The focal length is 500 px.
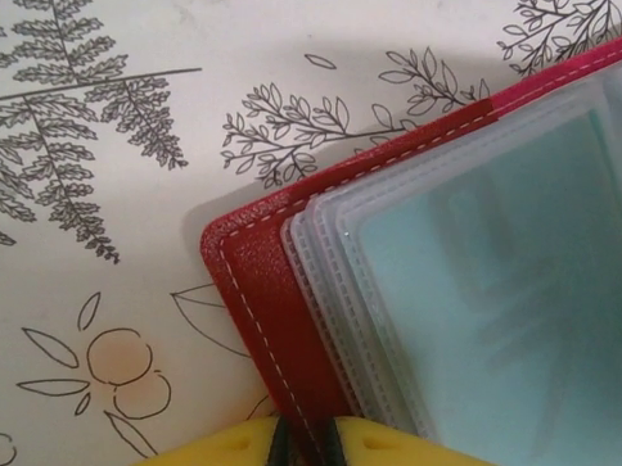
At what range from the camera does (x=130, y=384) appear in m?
0.084

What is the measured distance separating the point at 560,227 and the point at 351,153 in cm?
4.1

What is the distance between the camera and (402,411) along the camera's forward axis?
0.088 meters

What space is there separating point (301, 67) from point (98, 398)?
67 mm

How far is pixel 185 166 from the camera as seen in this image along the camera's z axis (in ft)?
0.277

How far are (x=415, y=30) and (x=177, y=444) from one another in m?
0.087

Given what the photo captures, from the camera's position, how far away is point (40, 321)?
0.262 ft

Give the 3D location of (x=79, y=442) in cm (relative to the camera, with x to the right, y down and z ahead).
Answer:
(-4.0, 3.6, 8.2)

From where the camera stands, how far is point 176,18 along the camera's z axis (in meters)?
0.083

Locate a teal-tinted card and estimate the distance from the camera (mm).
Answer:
(500, 294), 91 mm

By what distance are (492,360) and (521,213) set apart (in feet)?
0.089

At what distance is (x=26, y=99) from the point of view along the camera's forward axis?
77 mm

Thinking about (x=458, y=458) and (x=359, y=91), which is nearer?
(x=458, y=458)

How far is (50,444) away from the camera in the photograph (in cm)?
8.1

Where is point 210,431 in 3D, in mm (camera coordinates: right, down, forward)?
(-18, 36, 88)

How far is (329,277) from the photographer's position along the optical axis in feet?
0.273
